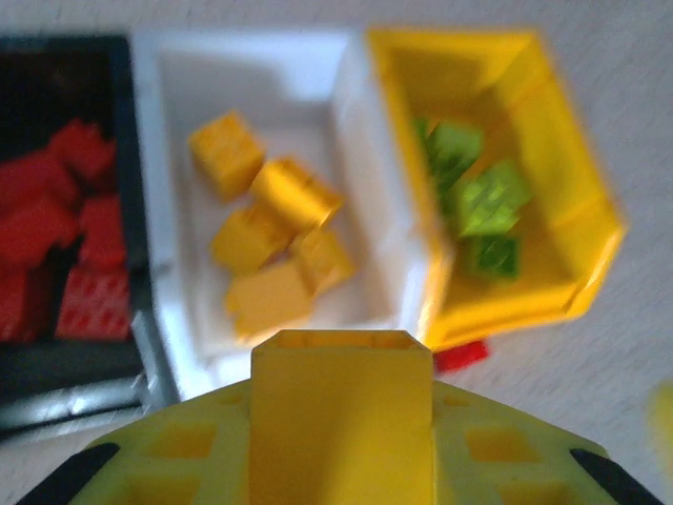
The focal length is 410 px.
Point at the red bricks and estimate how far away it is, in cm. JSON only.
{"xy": [53, 209], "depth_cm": 18.9}
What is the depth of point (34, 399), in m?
0.172
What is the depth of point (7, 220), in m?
0.186
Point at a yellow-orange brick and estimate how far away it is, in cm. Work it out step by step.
Pixel: (274, 241)
Edge pixels: (216, 261), (280, 218)
Size in the image = sqrt((280 - 216)^2 + (261 - 218)^2) = 77 px
Actual size ≈ 4.4 cm
Distance = focal length * actual size / size in the image = 410 * 4.4 / 77 = 23.4 cm
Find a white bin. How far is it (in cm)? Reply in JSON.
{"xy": [274, 63], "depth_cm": 22.5}
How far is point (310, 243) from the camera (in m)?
0.232
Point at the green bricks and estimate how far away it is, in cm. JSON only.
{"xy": [477, 200], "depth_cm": 24.5}
